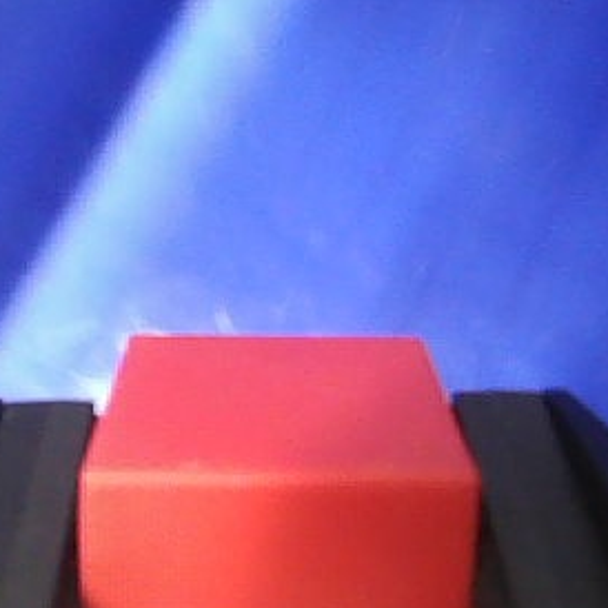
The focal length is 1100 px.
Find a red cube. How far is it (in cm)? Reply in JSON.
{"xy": [280, 487], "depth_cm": 9.1}
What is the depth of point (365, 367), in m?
0.114
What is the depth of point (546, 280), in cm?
37.0
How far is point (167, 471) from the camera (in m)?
0.091
